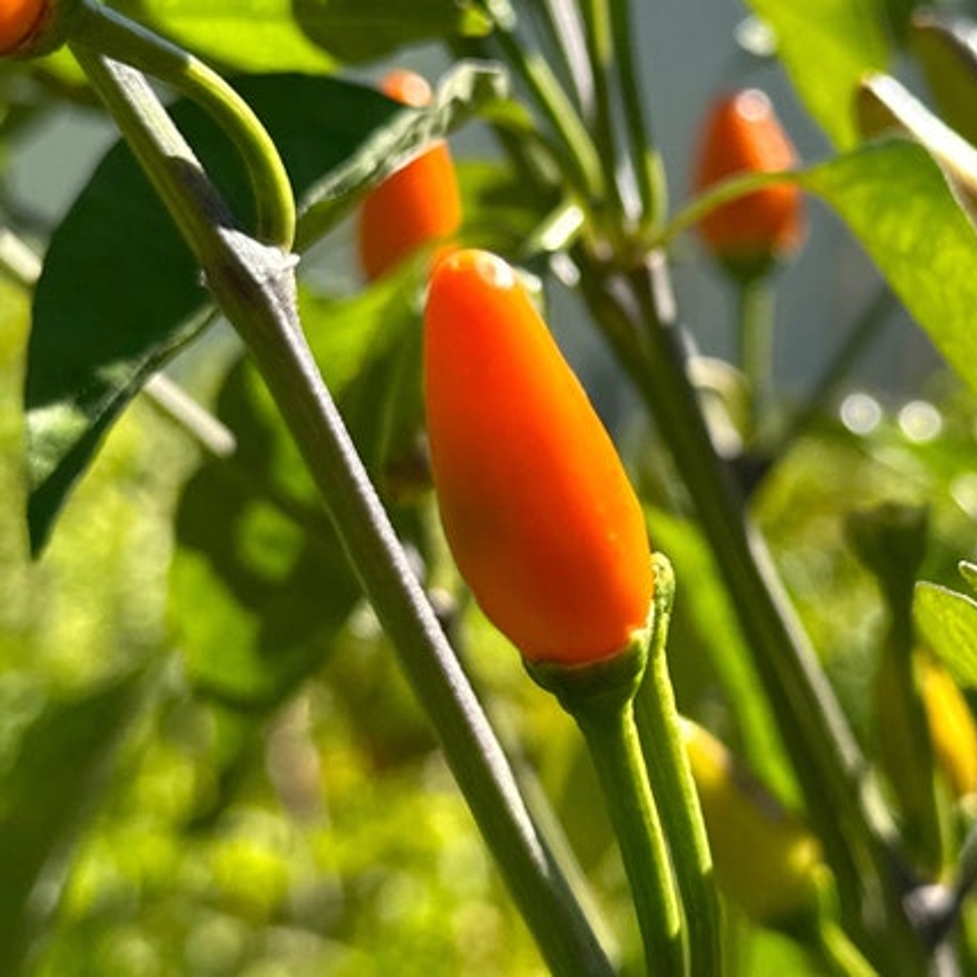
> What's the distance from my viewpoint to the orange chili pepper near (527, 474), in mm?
~189 millimeters.
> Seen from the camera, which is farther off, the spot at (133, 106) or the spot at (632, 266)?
The spot at (632, 266).
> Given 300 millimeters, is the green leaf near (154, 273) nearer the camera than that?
Yes.
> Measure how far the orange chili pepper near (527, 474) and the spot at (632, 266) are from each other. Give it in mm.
~88 millimeters.
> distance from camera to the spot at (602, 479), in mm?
~192 millimeters.
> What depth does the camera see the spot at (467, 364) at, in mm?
~190 millimeters.
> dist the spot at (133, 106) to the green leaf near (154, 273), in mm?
~26 millimeters.
